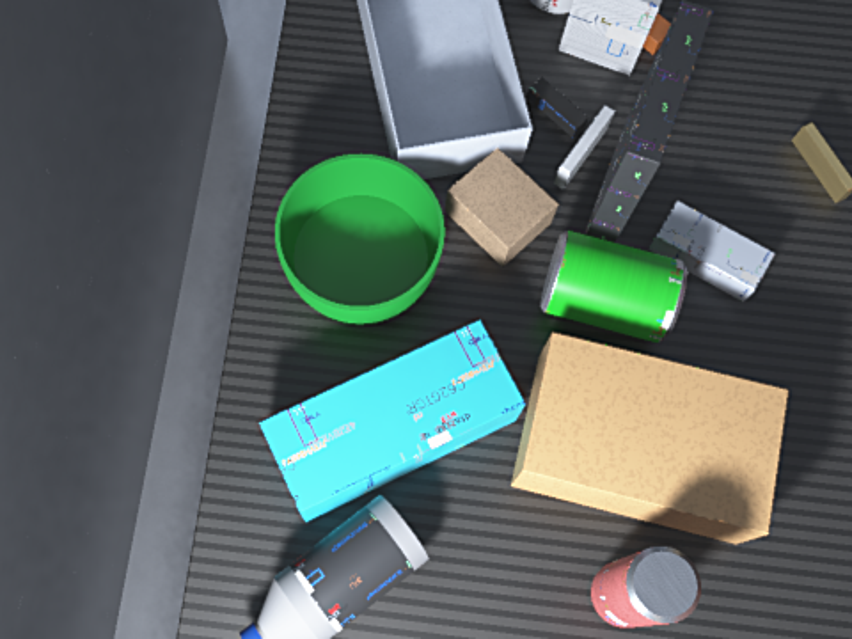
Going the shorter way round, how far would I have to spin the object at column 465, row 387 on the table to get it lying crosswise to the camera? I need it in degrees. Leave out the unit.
27
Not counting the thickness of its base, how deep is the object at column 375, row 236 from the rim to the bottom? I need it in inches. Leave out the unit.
2.4
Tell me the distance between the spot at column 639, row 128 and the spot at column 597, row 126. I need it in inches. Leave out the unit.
7.0
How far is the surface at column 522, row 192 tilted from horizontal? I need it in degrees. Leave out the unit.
0
